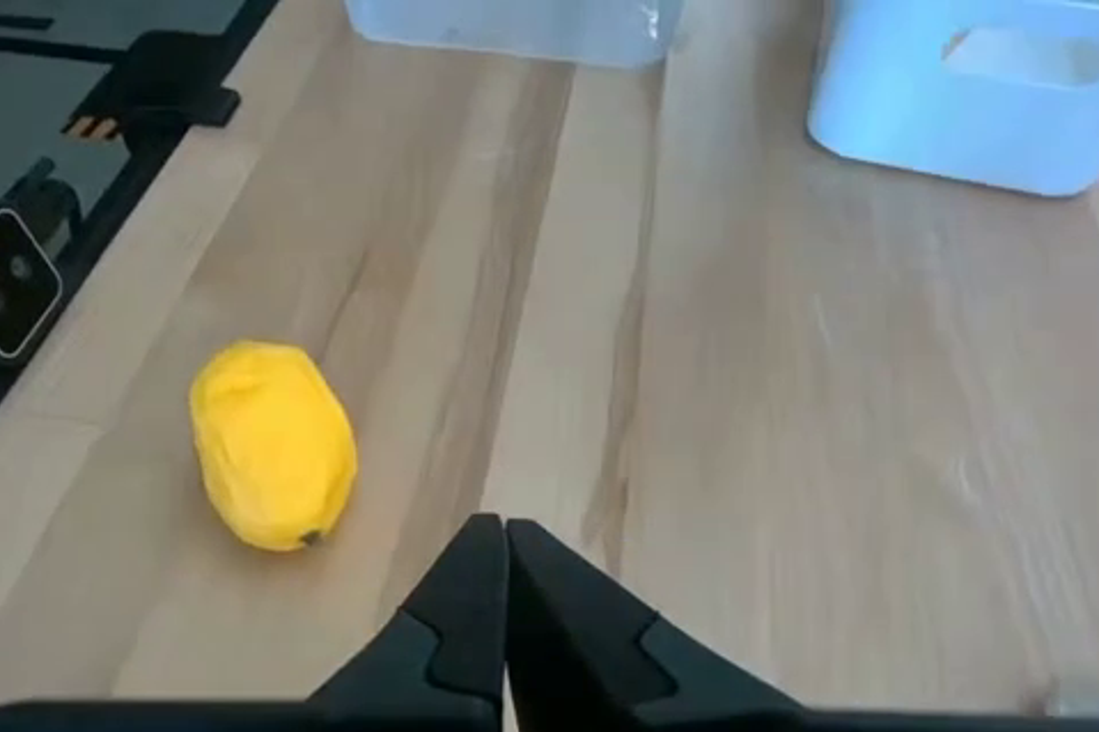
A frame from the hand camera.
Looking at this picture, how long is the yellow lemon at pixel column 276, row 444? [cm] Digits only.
6.6
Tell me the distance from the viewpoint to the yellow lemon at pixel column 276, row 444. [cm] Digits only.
21.4
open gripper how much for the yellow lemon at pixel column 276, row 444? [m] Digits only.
0.046
